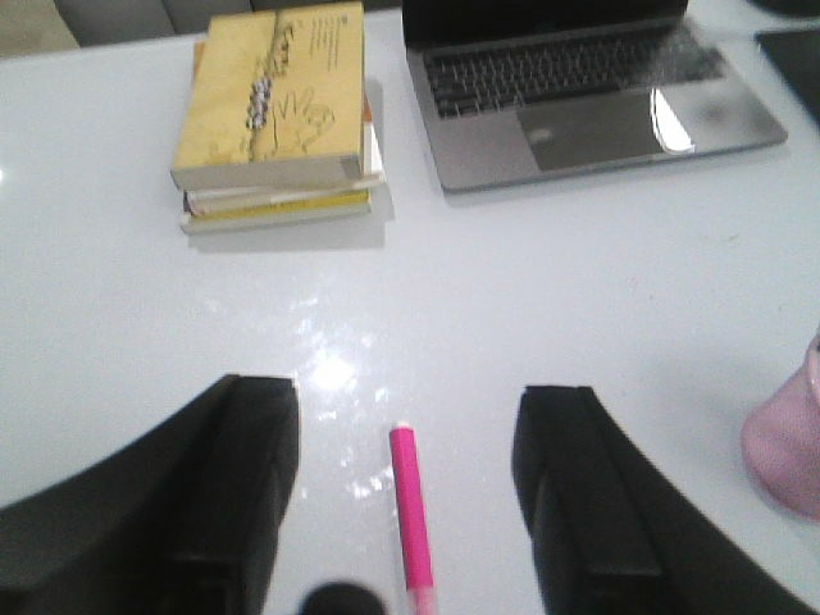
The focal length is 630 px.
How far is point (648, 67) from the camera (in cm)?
59.9
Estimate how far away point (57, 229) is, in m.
0.52
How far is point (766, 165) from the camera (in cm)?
53.1
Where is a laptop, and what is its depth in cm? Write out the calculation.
Location: (536, 89)
Edge pixels: (418, 97), (722, 56)
Span in the image = sqrt((722 - 418)**2 + (97 - 56)**2) = 307 px
Actual span ~ 29.2 cm
Depth = focal length * actual span / span in the image = 630 * 29.2 / 307 = 59.9 cm
